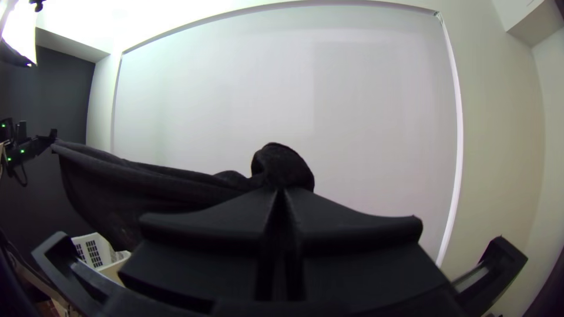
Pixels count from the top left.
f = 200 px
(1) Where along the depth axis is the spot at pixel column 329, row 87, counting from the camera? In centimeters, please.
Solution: ~70.1 centimeters
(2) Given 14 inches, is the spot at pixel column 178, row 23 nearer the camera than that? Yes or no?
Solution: No
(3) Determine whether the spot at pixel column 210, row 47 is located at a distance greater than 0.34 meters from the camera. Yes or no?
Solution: Yes
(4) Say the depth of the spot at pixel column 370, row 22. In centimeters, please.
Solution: ~66.0 centimeters
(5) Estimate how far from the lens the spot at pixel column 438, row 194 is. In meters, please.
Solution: ~0.611 meters
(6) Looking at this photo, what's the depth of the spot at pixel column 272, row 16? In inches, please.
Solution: ~29.1 inches
